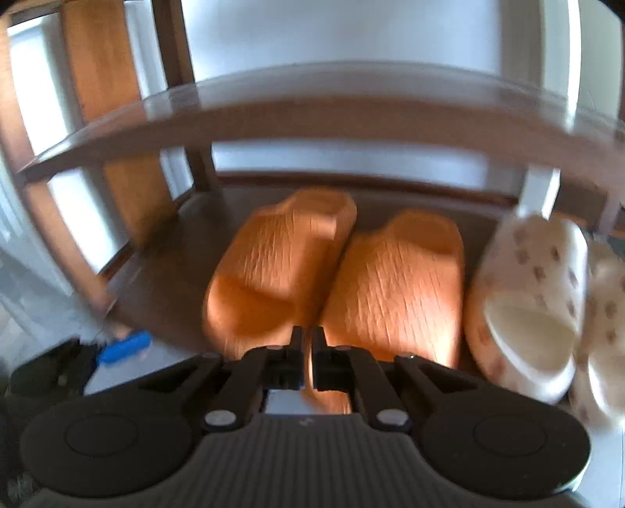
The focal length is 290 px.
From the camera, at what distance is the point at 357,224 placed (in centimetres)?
30.3

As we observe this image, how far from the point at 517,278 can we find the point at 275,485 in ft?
0.66

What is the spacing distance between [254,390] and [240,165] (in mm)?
514

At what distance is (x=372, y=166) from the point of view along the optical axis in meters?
0.46

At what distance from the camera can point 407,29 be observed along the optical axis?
29.4 cm

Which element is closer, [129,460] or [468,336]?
[129,460]

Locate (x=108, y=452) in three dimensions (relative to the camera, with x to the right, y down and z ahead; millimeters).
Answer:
(-41, 38, 38)

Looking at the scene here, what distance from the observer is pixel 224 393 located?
65mm

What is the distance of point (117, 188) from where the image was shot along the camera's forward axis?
11.65 inches

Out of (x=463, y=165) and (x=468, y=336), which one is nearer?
(x=468, y=336)

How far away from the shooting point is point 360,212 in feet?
1.05

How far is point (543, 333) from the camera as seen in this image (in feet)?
0.48

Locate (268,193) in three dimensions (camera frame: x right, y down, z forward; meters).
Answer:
(-0.059, -0.091, 0.374)

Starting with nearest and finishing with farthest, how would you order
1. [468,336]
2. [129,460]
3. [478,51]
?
[129,460]
[468,336]
[478,51]

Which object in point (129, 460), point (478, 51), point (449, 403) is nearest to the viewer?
point (129, 460)

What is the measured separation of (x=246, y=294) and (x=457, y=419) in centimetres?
16.1

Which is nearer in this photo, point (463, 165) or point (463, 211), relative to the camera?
point (463, 211)

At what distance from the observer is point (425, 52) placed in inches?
12.31

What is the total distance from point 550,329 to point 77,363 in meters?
0.35

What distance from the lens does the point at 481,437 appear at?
0.05 metres

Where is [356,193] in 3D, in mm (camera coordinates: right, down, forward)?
(52, -85, 351)

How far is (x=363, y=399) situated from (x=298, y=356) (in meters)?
0.04

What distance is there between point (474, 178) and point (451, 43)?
0.22 metres
